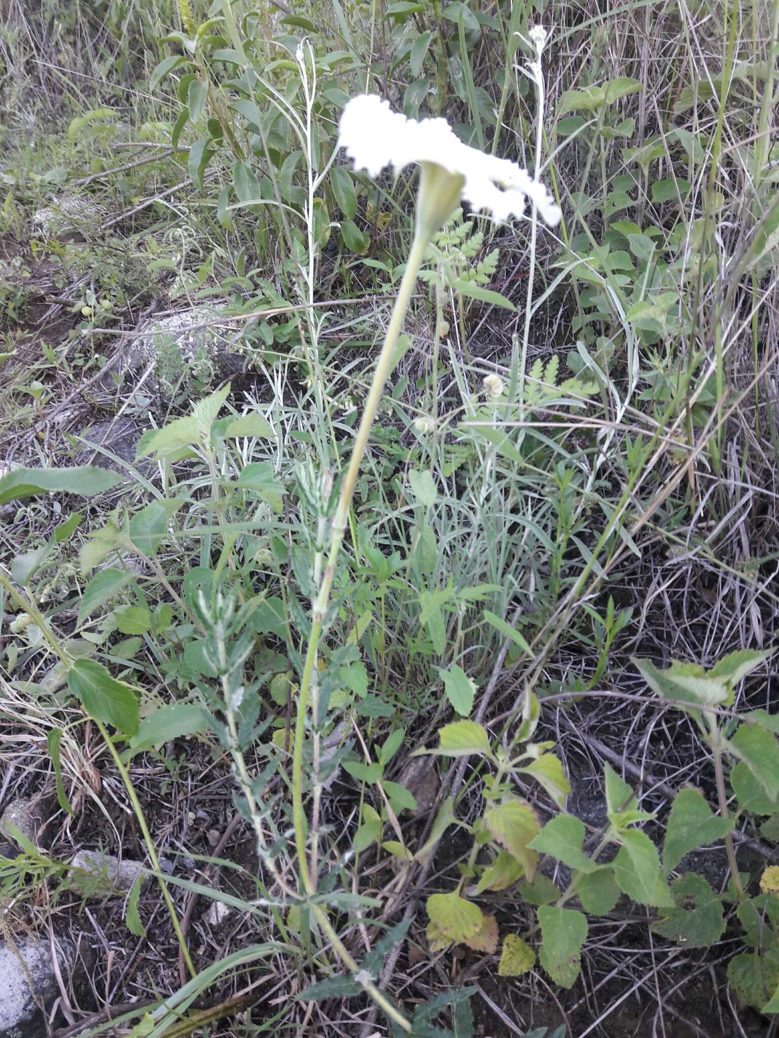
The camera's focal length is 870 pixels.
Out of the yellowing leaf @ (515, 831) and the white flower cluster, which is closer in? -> the white flower cluster
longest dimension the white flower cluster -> ~8 cm
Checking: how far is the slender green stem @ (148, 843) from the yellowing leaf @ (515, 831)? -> ~19 cm
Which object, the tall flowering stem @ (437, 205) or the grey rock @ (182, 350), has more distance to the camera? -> the grey rock
